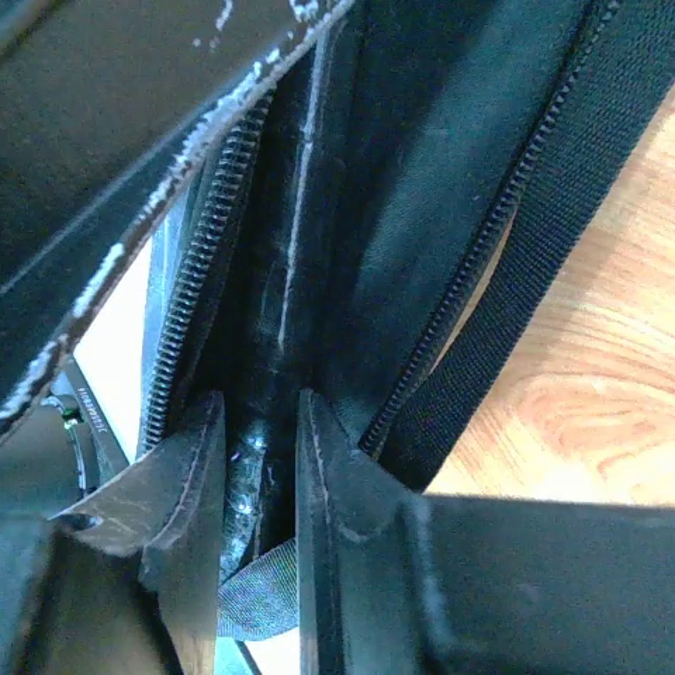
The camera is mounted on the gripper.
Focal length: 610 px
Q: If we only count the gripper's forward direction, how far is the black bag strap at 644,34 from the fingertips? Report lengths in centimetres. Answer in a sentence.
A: The approach depth from the fingertips to the black bag strap at 644,34 is about 2.1 cm.
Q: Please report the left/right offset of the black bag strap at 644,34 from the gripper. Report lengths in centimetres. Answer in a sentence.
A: To be in line with the black bag strap at 644,34, the fingertips should slide 7.1 cm to the right.
